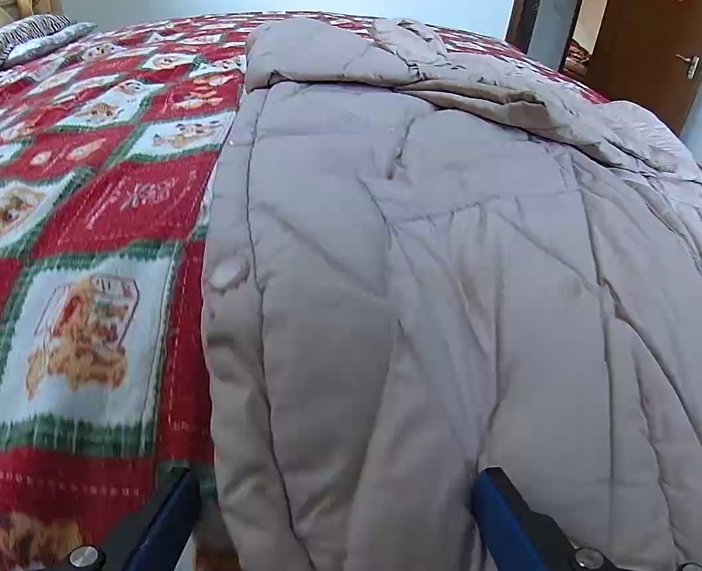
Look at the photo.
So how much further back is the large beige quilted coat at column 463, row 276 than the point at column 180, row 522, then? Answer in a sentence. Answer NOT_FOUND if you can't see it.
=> That's about 2.4 inches.
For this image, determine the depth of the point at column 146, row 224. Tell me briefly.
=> Looks like 7.3 inches.
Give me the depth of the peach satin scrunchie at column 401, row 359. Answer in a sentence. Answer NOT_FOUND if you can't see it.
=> NOT_FOUND
